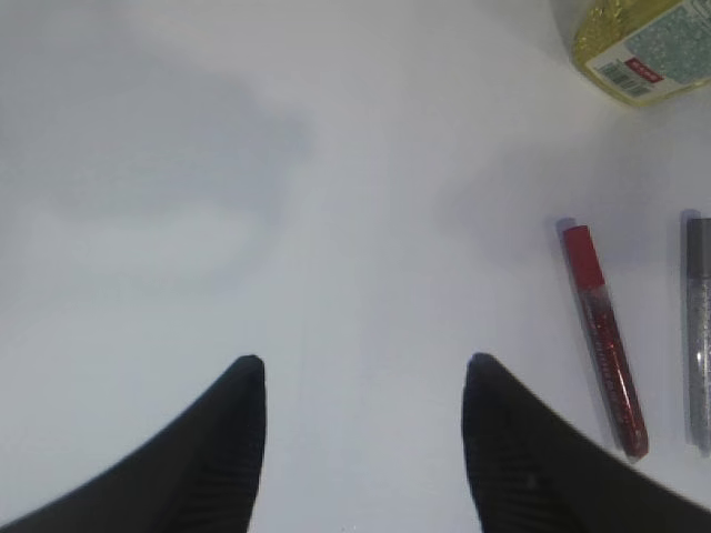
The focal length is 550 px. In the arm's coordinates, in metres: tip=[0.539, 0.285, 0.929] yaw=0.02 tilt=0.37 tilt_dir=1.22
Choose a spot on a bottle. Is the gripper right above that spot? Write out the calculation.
Bottle: pixel (642, 49)
Where the gripper would land: (318, 302)
Error right in the image ≈ 0.144 m
Error up in the image ≈ 0.120 m
Image right, in the arm's axes = (cos(yaw), sin(yaw)) = (cos(0.02), sin(0.02)) = (1.000, 0.020)
Image up, in the arm's axes = (-sin(yaw), cos(yaw)) = (-0.020, 1.000)
Move = error right · image right + error up · image up = 0.144 · (1.000, 0.020) + 0.120 · (-0.020, 1.000) = (0.142, 0.123) m
Target = tip + move = (0.539, 0.285) + (0.142, 0.123) = (0.681, 0.408) m
Distance to move = √(0.142² + 0.123²) = 0.188 m
Lined up (within 0.02 m)? 0.188 ≥ 0.02, so no
